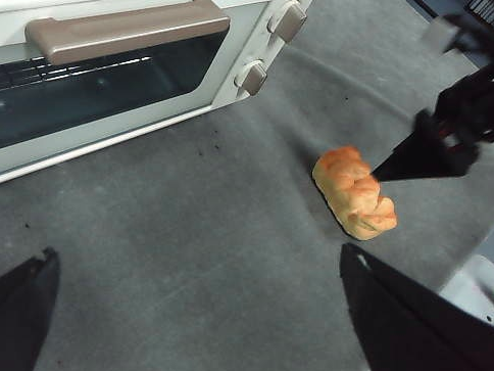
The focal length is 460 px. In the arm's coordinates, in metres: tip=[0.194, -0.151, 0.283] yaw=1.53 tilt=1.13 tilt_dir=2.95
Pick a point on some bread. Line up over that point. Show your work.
Bread: pixel (355, 192)
Going straight down, the gripper lands: below the picture
Gap right in the picture ≈ 0.239 m
Gap up in the picture ≈ 0.236 m
Picture right, in the arm's axes = (cos(yaw), sin(yaw)) = (cos(1.53), sin(1.53)) = (0.041, 0.999)
Picture up, in the arm's axes = (-sin(yaw), cos(yaw)) = (-0.999, 0.041)
Move = gap right · picture right + gap up · picture up = 0.239 · (0.041, 0.999) + 0.236 · (-0.999, 0.041) = (-0.226, 0.248) m
Goal = tip + move = (0.194, -0.151) + (-0.226, 0.248) = (-0.032, 0.097) m
Distance to move = √((-0.226)² + 0.248²) = 0.336 m
Lined up already (within 0.02 m)? 0.336 ≥ 0.02, so no
